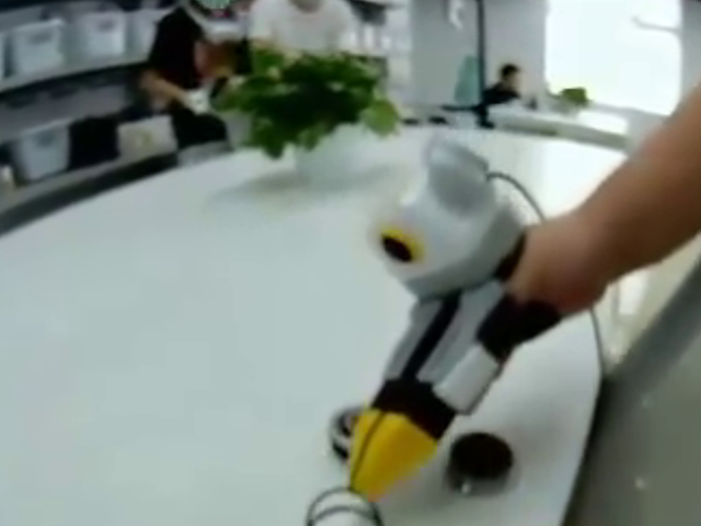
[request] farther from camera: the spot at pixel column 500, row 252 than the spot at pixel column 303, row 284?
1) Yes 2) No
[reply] 2)
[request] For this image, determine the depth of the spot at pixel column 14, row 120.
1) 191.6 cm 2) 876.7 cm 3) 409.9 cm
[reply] 1)
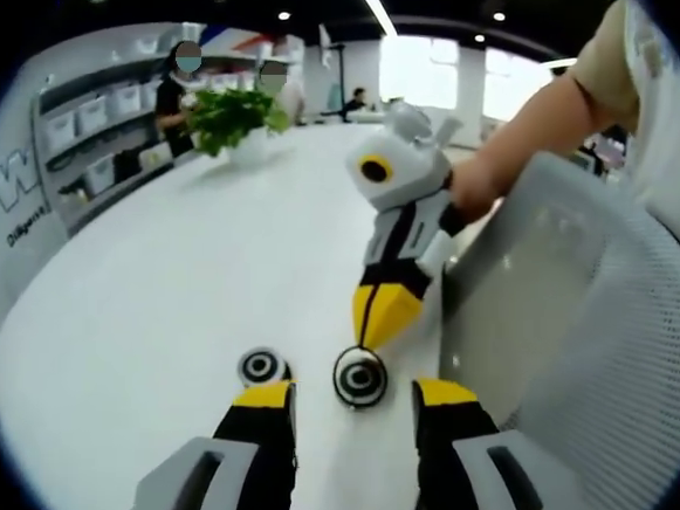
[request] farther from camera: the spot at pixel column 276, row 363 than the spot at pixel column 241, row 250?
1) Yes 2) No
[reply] 2)
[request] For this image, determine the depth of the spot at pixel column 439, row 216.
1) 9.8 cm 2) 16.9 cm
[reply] 2)
